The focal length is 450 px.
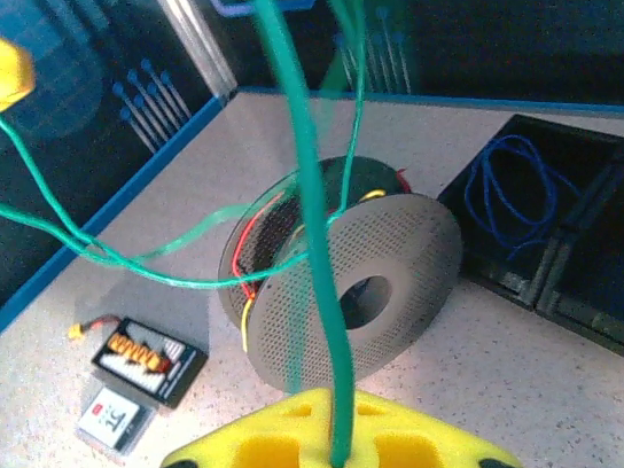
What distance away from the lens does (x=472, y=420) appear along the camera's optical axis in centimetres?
36.6

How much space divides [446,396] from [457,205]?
18.4 centimetres

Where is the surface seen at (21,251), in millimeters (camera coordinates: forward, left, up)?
(740, 471, -29)

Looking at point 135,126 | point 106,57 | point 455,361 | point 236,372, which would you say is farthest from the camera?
point 135,126

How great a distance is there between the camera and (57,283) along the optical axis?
710 millimetres

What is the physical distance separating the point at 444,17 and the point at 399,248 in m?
0.416

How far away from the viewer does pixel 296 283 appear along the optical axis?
307mm

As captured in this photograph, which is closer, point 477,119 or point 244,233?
point 244,233

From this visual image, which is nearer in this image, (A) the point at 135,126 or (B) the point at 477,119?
(B) the point at 477,119

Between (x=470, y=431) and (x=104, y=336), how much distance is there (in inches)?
18.29

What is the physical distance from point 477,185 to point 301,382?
0.261 meters

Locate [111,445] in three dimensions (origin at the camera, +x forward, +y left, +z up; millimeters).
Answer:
(465, 207, -219)

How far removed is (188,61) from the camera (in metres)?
0.905

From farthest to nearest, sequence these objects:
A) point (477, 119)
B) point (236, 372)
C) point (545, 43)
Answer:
point (477, 119) → point (545, 43) → point (236, 372)

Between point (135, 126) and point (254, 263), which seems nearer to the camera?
point (254, 263)

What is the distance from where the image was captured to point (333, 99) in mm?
784

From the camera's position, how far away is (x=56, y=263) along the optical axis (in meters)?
0.759

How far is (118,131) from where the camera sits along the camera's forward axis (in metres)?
0.825

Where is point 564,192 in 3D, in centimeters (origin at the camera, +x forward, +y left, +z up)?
(46.5, -26.9, 4.5)

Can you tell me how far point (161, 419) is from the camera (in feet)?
1.564

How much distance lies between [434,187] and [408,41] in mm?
247

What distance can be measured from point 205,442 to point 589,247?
1.334ft

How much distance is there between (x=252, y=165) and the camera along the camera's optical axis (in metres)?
0.733
